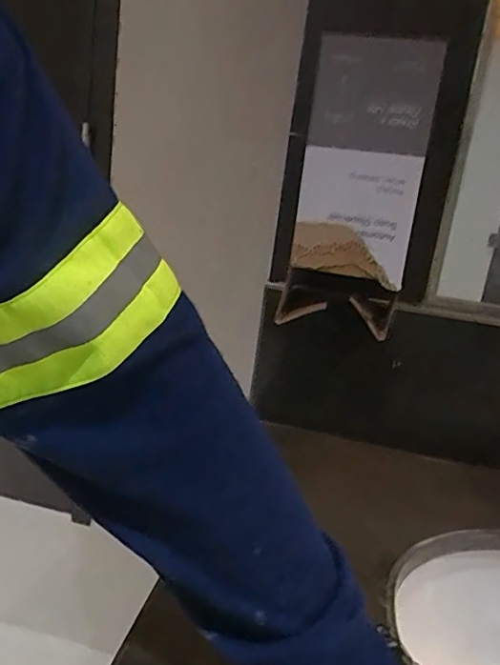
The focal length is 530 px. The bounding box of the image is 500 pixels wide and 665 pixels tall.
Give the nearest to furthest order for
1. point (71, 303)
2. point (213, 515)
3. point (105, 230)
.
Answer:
1. point (71, 303)
2. point (105, 230)
3. point (213, 515)

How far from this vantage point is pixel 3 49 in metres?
0.20

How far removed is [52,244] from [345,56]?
459mm

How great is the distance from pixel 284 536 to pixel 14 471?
1.17m

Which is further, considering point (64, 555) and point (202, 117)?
point (64, 555)

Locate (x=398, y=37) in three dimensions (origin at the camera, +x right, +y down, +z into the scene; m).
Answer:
(0.139, -0.276, 0.497)

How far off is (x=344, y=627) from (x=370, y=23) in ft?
1.82

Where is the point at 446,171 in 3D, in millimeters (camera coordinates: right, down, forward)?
(236, -194, 641)

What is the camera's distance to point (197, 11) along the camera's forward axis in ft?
2.73

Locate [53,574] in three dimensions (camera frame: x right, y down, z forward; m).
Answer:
(-0.465, 0.576, 1.262)

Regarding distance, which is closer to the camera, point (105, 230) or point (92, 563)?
point (105, 230)

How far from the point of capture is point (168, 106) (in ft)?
3.14

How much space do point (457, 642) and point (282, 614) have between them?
483mm

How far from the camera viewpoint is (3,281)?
19.6cm

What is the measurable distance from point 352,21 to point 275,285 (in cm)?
31.4

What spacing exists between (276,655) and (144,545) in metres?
0.09

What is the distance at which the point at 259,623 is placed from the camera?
0.864 ft

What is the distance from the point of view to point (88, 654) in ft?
4.10

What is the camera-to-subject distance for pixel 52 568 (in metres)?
1.26

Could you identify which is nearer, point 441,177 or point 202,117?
point 441,177

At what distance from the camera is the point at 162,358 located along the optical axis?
0.26m

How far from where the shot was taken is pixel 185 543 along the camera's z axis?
0.25m

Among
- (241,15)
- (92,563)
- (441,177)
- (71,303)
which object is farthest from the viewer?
(92,563)
